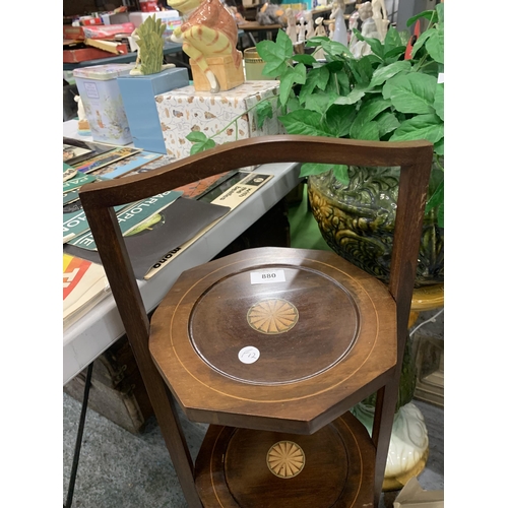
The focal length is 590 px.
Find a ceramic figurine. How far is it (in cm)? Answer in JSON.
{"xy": [149, 48], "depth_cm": 116.8}
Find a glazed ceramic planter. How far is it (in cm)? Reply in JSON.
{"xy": [372, 221], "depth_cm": 87.7}
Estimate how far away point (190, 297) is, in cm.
85.2
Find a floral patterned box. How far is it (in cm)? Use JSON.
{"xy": [214, 115], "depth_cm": 111.0}
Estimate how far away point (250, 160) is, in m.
0.713
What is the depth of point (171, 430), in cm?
87.5
